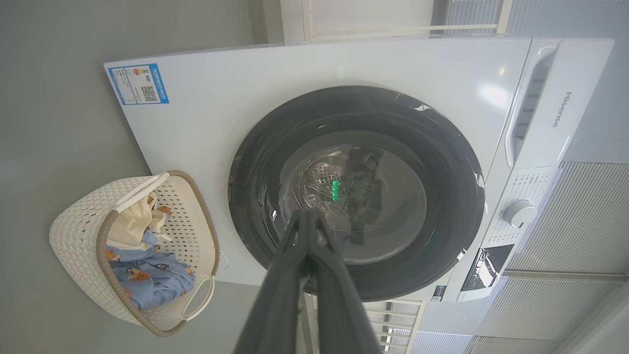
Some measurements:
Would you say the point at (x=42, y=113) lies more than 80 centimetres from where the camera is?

Nope

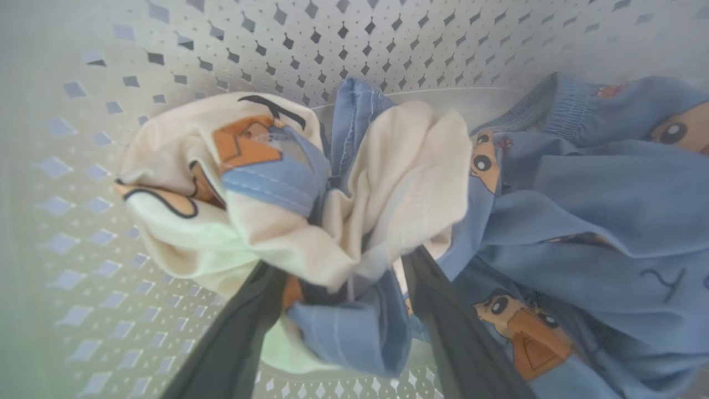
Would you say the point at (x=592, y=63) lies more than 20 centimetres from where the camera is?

Nope

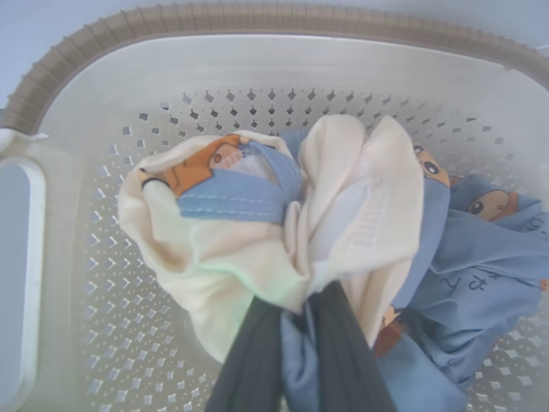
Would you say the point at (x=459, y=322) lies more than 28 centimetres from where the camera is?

Nope

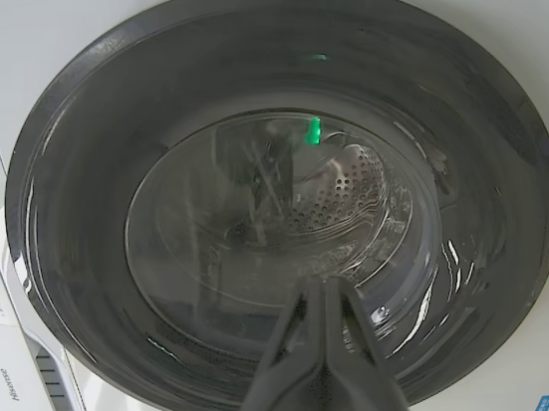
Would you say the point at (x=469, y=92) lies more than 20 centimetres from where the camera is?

Yep

